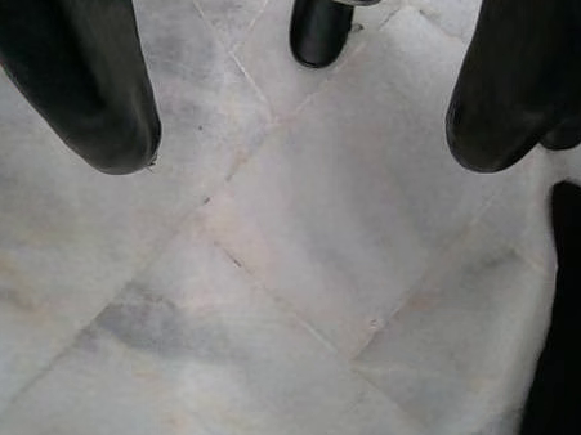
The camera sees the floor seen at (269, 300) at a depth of 25.7 in.
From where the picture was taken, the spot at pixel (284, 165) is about 24.8 in away.
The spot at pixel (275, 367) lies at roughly 25.8 in from the camera.
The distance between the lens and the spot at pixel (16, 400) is 26.0 in.
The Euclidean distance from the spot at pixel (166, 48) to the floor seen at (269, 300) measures 13.2 in.
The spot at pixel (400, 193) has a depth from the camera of 24.9 in.
